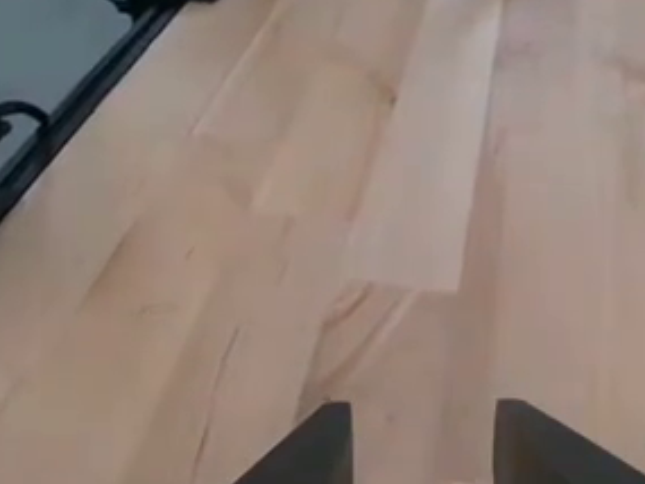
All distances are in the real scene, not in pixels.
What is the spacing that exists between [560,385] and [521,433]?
158 mm

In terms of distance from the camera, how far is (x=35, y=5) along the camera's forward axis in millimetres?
2450

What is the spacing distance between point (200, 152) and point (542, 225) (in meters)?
0.159

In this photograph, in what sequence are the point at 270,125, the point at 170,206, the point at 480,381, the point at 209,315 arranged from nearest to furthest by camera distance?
the point at 480,381, the point at 209,315, the point at 170,206, the point at 270,125

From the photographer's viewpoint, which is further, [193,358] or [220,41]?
[220,41]

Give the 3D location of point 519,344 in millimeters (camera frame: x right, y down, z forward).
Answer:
(68, 36, 251)

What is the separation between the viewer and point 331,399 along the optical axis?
23.9 cm

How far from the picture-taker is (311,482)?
75 mm

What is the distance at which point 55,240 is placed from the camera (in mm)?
308

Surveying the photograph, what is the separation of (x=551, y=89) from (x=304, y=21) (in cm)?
15.6

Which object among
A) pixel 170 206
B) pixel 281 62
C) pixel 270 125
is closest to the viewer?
pixel 170 206

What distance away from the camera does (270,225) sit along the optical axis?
0.309 metres

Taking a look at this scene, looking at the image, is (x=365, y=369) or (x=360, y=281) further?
(x=360, y=281)

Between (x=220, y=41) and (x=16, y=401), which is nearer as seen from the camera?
(x=16, y=401)

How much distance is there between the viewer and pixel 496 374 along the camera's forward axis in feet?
0.794

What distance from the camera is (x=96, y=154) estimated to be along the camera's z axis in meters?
0.355

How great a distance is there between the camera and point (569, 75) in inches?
15.35

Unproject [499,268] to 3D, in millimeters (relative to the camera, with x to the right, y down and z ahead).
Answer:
(68, 10, 282)

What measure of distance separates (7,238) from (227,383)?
126 mm

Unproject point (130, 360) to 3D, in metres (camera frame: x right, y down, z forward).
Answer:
(-0.066, 0.041, 0.256)

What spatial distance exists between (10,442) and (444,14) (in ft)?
1.119

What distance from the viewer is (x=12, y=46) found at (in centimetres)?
224.3

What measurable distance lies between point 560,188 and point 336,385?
0.467 feet
